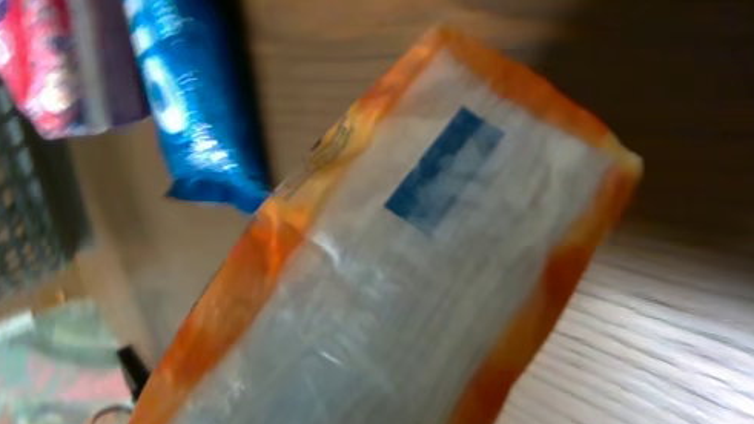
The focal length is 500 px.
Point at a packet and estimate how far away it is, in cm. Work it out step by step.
Pixel: (375, 314)
Edges: (250, 225), (506, 395)
Span in the image = √((506 - 250)² + (395 - 225)²) = 307 px
Actual span ≈ 3.8 cm
Distance = focal length · actual span / span in the image = 500 · 3.8 / 307 = 6.2 cm
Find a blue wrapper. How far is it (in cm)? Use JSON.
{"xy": [200, 99], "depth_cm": 17.8}
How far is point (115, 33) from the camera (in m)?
0.255
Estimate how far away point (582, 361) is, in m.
0.107
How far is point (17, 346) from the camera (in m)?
1.007
